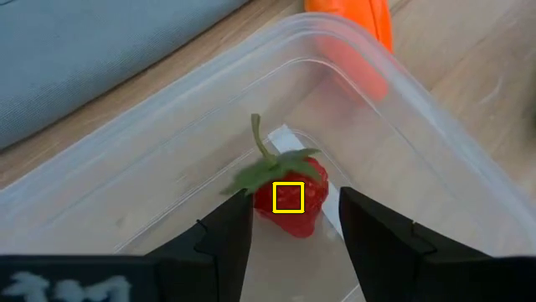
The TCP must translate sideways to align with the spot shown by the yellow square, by 0.4 centimetres to the left.
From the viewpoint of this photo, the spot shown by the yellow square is 10.3 centimetres away.
